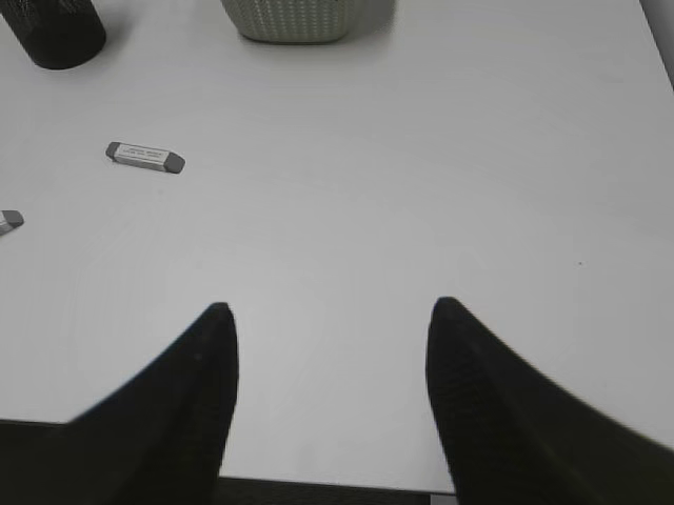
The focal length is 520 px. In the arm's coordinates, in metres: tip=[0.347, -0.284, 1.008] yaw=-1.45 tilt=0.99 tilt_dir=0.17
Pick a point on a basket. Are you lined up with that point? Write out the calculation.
Basket: pixel (296, 19)
Going straight down, the gripper lands at: (359, 474)
Offset right in the image ≈ -0.040 m
Offset up in the image ≈ 0.384 m
Image right, in the arm's axes = (cos(yaw), sin(yaw)) = (cos(-1.45), sin(-1.45)) = (0.121, -0.993)
Image up, in the arm's axes = (-sin(yaw), cos(yaw)) = (0.993, 0.121)
Move = offset right × image right + offset up × image up = -0.040 × (0.121, -0.993) + 0.384 × (0.993, 0.121) = (0.376, 0.086) m
New position = tip + move = (0.347, -0.284) + (0.376, 0.086) = (0.723, -0.198) m
Length of the move = √(0.376² + 0.086²) = 0.386 m
Lined up (within 0.02 m)? 0.386 ≥ 0.02, so no
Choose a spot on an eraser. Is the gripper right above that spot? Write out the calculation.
Eraser: pixel (145, 157)
Going straight down, the gripper lands at: (359, 474)
Offset right in the image ≈ -0.169 m
Offset up in the image ≈ 0.248 m
Image right, in the arm's axes = (cos(yaw), sin(yaw)) = (cos(-1.45), sin(-1.45)) = (0.121, -0.993)
Image up, in the arm's axes = (-sin(yaw), cos(yaw)) = (0.993, 0.121)
Move = offset right × image right + offset up × image up = -0.169 × (0.121, -0.993) + 0.248 × (0.993, 0.121) = (0.226, 0.198) m
New position = tip + move = (0.347, -0.284) + (0.226, 0.198) = (0.573, -0.086) m
Length of the move = √(0.226² + 0.198²) = 0.300 m
Lined up (within 0.02 m)? 0.300 ≥ 0.02, so no
